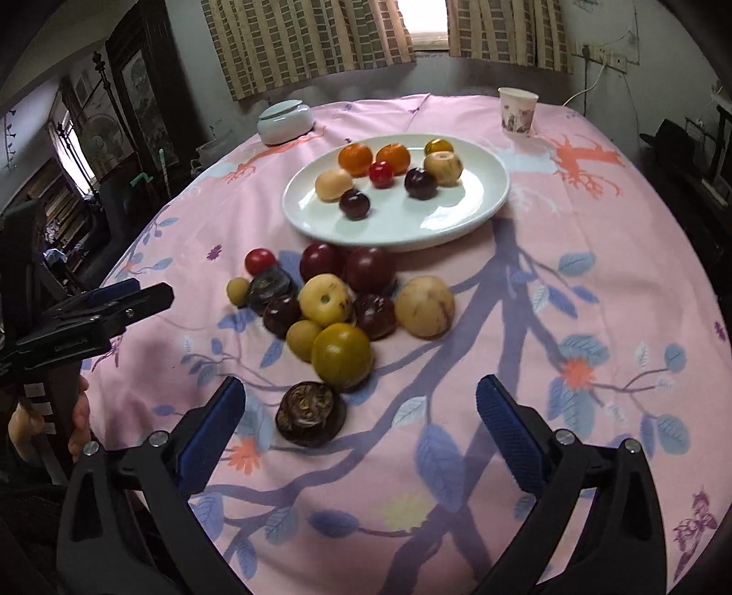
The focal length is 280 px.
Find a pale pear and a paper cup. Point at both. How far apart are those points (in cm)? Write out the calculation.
Pale pear: pixel (332, 184), depth: about 30.5 cm
Paper cup: pixel (517, 112), depth: about 34.2 cm
Offset across the image: about 34.6 cm
Depth offset = 34.2 - 30.5 = 3.7 cm
Total distance = sqrt(offset across the image^2 + depth offset^2) = sqrt(34.6^2 + 3.7^2) = 34.8 cm
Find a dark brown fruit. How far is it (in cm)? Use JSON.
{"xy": [309, 414], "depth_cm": 15.4}
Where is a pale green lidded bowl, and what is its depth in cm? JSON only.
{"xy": [283, 122], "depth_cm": 52.7}
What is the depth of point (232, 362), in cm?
21.0
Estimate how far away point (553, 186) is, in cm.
26.7
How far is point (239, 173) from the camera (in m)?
0.50
